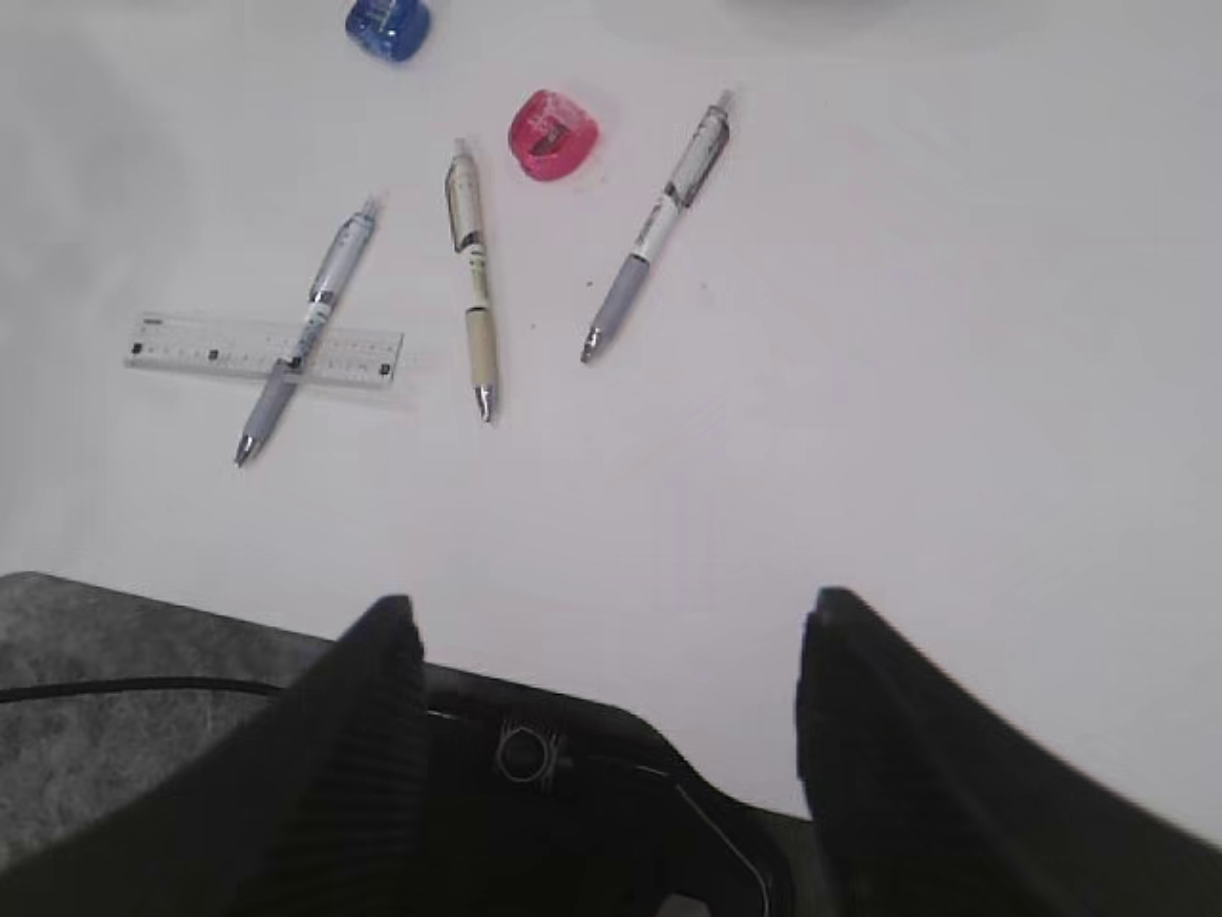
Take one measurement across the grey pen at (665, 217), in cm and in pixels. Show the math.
Actual size: about 14.7 cm
Edge pixels: (586, 361), (731, 100)
Size in the image = sqrt((731 - 586)^2 + (361 - 100)^2) = 299 px
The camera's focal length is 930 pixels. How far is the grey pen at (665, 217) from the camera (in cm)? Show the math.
Distance = focal length * actual size / size in the image = 930 * 14.7 / 299 = 45.7 cm
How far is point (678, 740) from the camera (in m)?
0.391
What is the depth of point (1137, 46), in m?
0.422
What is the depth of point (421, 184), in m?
0.482
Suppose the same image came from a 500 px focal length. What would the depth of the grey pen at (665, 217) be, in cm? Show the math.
Distance = focal length * actual size / size in the image = 500 * 14.7 / 299 = 24.6 cm
